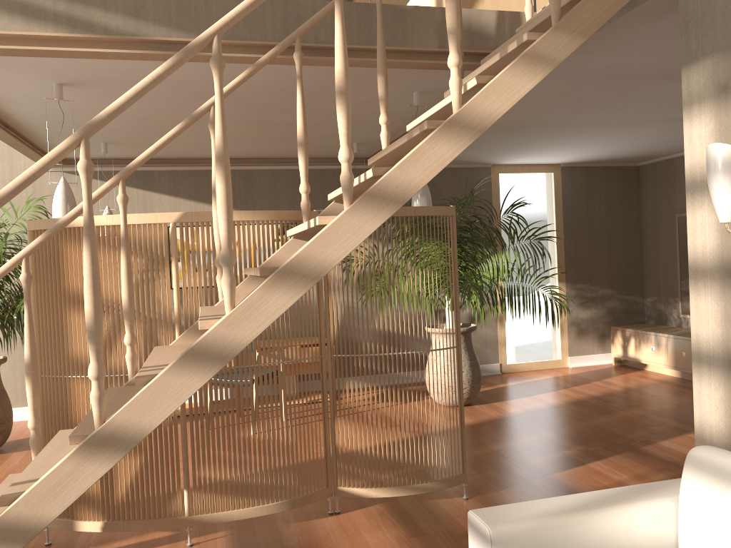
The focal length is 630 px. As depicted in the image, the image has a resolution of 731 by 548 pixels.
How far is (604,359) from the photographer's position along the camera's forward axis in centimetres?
760

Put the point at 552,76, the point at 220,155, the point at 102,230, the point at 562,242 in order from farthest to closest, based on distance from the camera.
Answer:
1. the point at 562,242
2. the point at 552,76
3. the point at 102,230
4. the point at 220,155

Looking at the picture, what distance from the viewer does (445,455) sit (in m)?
4.36

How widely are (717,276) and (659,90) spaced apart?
89.3 inches

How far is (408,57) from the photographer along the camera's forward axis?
3.40 metres

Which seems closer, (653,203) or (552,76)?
(552,76)

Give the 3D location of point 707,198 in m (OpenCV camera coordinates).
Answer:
(1.30, -0.29, 2.41)

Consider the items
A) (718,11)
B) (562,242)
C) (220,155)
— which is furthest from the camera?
(562,242)

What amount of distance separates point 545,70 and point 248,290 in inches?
63.9

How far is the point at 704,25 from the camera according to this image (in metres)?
2.38

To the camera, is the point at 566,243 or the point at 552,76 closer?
the point at 552,76

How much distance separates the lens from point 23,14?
2886mm

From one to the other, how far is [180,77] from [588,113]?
9.80 ft

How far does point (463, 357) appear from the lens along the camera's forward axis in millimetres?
5664

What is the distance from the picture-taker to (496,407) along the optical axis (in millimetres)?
5660

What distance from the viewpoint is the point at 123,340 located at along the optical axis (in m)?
3.07

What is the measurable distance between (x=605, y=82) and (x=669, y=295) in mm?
4206

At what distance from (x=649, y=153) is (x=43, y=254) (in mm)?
6201

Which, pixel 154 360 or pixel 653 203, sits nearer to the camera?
pixel 154 360

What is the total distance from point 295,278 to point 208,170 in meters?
4.67

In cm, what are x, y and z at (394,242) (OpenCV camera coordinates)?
(32, -34, 696)

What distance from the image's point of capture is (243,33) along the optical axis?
3.13m

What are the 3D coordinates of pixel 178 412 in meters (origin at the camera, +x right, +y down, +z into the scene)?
(-1.75, 1.30, 5.91)
